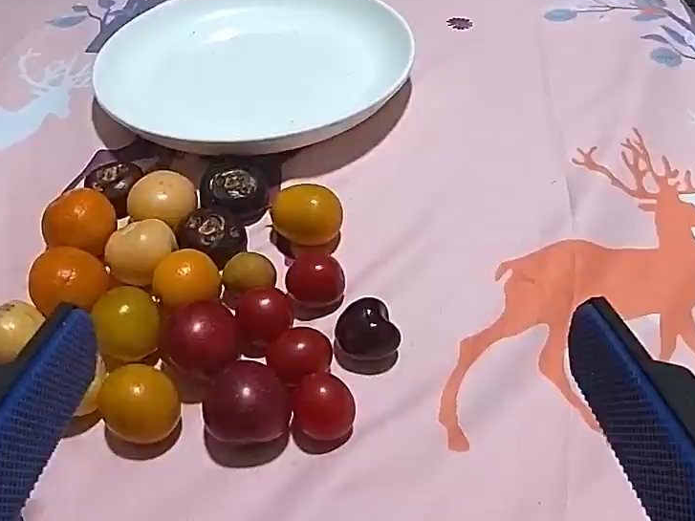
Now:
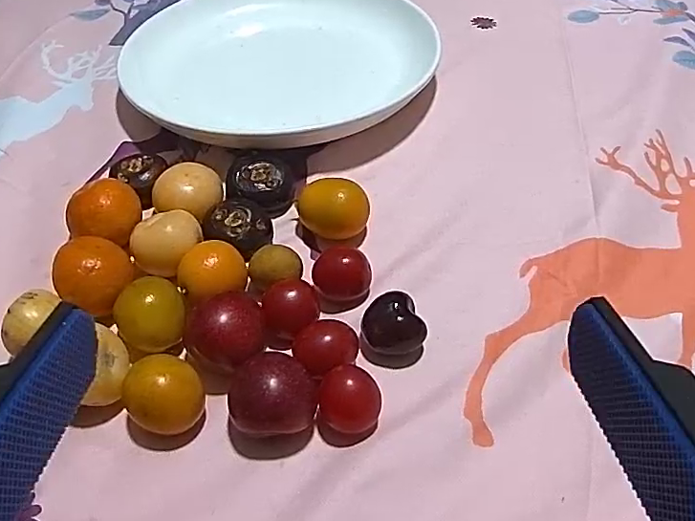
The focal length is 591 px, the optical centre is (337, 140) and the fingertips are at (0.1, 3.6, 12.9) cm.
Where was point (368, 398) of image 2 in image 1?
[341, 404]
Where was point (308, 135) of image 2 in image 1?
[282, 141]
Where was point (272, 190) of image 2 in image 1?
[246, 197]
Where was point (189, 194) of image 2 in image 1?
[164, 203]
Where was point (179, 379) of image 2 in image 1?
[154, 388]
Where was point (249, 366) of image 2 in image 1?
[223, 374]
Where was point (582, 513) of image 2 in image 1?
[559, 516]
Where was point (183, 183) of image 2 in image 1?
[157, 191]
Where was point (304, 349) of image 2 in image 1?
[278, 357]
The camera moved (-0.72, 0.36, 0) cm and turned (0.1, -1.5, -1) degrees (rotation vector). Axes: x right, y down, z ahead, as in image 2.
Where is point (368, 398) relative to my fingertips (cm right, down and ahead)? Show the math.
Same point in image 1: (341, 404)
Lens distortion: too large to triangulate
Depth by eye ≈ 23.6 cm
Right of the camera ≈ 1.3 cm
Down from the camera ≈ 11.0 cm
Offset = (right, down, depth) − fingertips = (1.3, 11.0, 23.6) − (0.1, 3.6, 12.9) = (1.2, 7.4, 10.7) cm
Between the fingers? no
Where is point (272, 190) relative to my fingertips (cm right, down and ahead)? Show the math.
Same point in image 1: (246, 197)
Lens distortion: too large to triangulate
Depth by eye ≈ 35.2 cm
Right of the camera = (x − centre x) × depth / focal length = (272 − 337) × 35.2 / 591 = -3.9 cm
Down from the camera = (y − centre y) × depth / focal length = (190 − 140) × 35.2 / 591 = 3.0 cm
Offset = (right, down, depth) − fingertips = (-3.9, 3.0, 35.2) − (0.1, 3.6, 12.9) = (-4.0, -0.6, 22.3) cm
Between the fingers? no
